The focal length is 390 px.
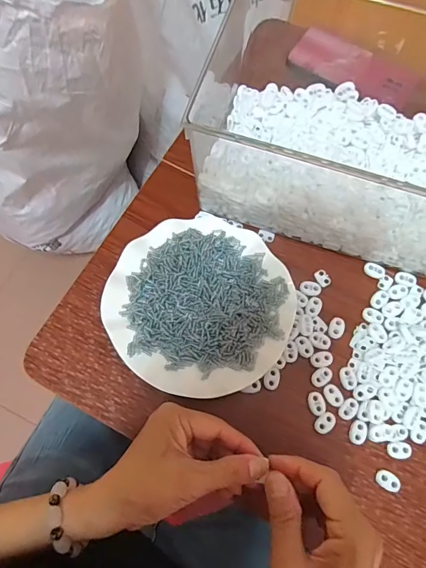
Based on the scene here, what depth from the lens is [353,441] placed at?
0.374 m

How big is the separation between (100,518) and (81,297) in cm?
22.4

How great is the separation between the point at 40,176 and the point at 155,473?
565mm

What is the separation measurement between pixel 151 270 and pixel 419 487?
1.095 feet

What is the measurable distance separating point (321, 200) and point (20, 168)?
0.468 metres

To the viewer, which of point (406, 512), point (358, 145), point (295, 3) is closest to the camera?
point (406, 512)

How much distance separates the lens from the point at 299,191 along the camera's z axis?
40.4 cm

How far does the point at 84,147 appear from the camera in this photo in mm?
669

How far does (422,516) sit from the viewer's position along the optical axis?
0.361 meters

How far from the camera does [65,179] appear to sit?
705 millimetres

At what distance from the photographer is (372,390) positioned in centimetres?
38.9

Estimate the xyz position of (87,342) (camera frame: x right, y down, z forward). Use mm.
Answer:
(-131, 61, 402)

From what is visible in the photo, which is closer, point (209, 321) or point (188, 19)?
point (209, 321)

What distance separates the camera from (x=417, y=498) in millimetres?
366

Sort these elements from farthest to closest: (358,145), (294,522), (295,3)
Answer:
(295,3) → (358,145) → (294,522)

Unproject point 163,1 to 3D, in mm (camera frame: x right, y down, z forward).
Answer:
(-69, -388, 565)

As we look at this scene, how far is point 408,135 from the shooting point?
18.26 inches

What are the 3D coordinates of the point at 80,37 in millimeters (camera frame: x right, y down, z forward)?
(-148, -274, 450)

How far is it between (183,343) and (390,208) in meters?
0.268

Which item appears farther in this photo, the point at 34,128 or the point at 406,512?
the point at 34,128

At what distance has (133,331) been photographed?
38.3 centimetres

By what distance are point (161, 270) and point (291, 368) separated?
0.544ft

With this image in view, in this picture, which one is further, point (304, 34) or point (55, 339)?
point (304, 34)
